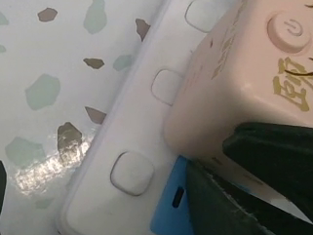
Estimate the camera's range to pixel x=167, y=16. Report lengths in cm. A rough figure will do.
It's roughly 18 cm from the lens.
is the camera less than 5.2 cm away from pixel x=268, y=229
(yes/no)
No.
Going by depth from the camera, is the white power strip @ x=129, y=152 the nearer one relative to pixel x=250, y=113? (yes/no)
No.
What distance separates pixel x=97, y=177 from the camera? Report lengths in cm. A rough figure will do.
Pixel x=97, y=177 sits about 15 cm away.
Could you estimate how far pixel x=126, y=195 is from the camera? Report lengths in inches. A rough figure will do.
Roughly 6 in.
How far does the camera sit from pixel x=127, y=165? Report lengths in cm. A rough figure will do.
Depth: 15 cm.
